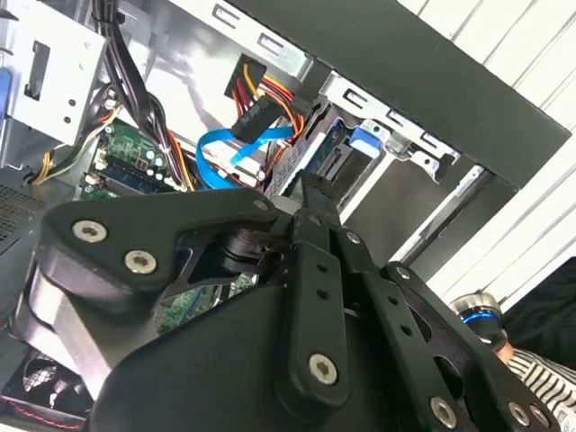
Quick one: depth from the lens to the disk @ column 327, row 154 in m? 0.207 m
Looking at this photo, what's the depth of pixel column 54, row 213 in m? 0.070 m
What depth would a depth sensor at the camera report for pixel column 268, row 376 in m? 0.065 m
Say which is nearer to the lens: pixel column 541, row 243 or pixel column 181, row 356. pixel column 181, row 356
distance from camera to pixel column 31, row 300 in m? 0.071 m
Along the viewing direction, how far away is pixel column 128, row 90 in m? 0.215 m
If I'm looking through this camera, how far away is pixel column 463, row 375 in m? 0.094 m
